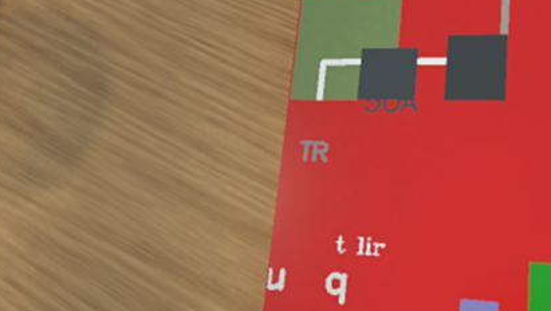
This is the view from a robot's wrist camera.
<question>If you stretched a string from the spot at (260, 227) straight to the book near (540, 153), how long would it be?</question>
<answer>About 8.9 cm</answer>
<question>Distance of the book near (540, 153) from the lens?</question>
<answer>About 18.3 cm</answer>
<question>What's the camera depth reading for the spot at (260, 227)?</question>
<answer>About 21.9 cm</answer>
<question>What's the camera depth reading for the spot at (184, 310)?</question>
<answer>About 22.2 cm</answer>
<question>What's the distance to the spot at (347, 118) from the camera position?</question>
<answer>About 20.6 cm</answer>
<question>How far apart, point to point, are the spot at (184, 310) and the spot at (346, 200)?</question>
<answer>About 6.4 cm</answer>
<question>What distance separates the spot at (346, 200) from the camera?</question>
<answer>About 20.0 cm</answer>
